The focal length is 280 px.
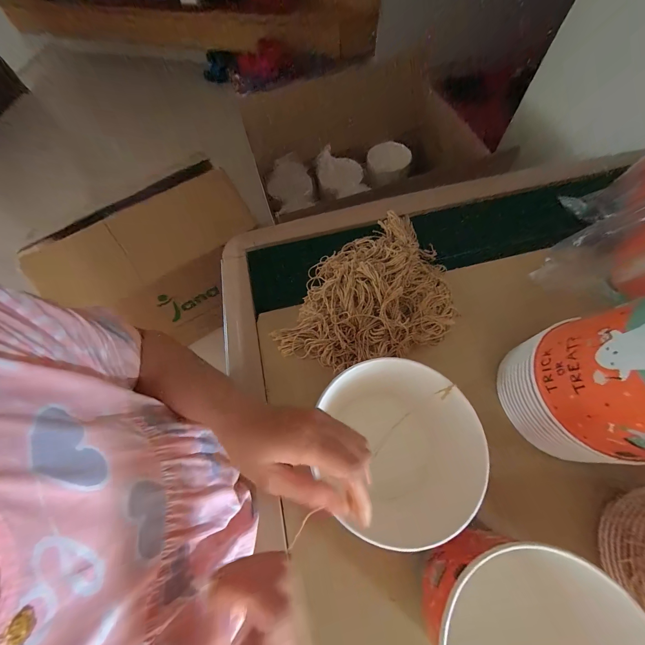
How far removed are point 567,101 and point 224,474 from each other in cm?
76.4

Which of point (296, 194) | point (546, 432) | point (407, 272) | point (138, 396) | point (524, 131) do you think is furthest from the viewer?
point (296, 194)

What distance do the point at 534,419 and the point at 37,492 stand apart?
45.9 centimetres

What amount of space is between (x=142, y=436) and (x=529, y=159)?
2.587ft

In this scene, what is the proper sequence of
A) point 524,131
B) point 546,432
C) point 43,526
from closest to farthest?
1. point 43,526
2. point 546,432
3. point 524,131

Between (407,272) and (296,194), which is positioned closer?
(407,272)

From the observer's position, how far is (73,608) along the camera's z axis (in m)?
0.164

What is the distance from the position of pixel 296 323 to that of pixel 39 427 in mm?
315

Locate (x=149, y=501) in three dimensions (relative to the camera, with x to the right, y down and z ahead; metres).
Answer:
(-0.135, 0.140, 0.219)

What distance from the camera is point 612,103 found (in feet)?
1.564

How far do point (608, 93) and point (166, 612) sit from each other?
0.868 meters

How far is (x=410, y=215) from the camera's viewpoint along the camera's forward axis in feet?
1.784

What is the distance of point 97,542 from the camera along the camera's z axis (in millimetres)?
183

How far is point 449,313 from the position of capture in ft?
1.398

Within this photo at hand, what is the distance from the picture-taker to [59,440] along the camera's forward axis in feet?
0.595

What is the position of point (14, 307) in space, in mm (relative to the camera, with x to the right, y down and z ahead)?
(-211, -10, 193)

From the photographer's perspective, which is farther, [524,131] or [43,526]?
[524,131]

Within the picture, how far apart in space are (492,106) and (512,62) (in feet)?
0.231

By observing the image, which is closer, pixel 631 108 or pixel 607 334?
pixel 607 334

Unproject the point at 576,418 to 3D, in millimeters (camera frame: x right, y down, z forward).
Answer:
(263, 100, 291)

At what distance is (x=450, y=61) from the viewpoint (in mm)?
411

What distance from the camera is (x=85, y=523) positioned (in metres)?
0.179

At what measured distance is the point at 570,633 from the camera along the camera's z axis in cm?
27.0
